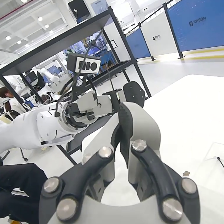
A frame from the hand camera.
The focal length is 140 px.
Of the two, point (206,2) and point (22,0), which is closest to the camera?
Point (206,2).
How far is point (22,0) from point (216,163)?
5.40 meters.
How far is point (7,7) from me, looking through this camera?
3.80 meters.
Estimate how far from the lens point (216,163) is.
0.26 meters.
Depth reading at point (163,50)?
2.53 meters.
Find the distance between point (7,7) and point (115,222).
5.47 meters.
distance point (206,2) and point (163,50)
1.07 meters.
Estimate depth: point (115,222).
0.06 meters.
